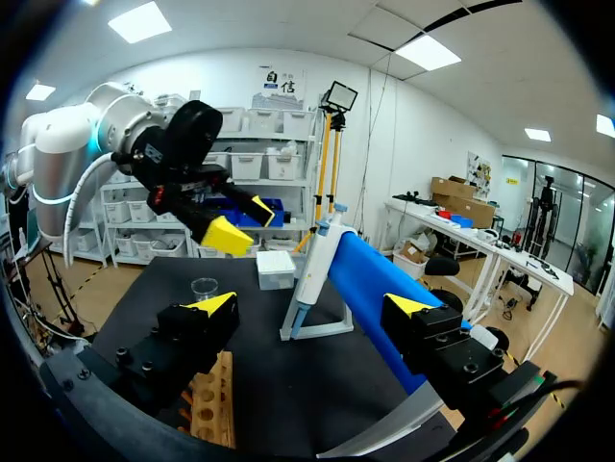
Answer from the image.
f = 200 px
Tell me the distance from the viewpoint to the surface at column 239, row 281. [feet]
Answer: 1.9
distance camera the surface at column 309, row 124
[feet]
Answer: 5.5
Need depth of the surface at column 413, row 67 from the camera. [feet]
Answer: 5.9
